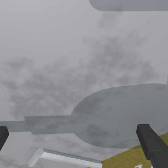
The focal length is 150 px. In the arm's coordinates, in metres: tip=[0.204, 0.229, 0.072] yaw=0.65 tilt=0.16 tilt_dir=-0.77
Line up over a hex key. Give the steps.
Hex key: pixel (63, 158)
Where the gripper would land: (73, 123)
Offset right in the image ≈ -0.012 m
Offset up in the image ≈ -0.049 m
Image right, in the arm's axes = (cos(yaw), sin(yaw)) = (cos(0.65), sin(0.65)) = (0.796, 0.605)
Image up, in the arm's axes = (-sin(yaw), cos(yaw)) = (-0.605, 0.796)
Move = offset right × image right + offset up × image up = -0.012 × (0.796, 0.605) + (-0.049) × (-0.605, 0.796) = (0.020, -0.046) m
New position = tip + move = (0.204, 0.229) + (0.020, -0.046) = (0.224, 0.183) m
Length of the move = √(0.020² + (-0.046)²) = 0.050 m
Lined up before the move (within 0.02 m)? 0.050 ≥ 0.02, so no
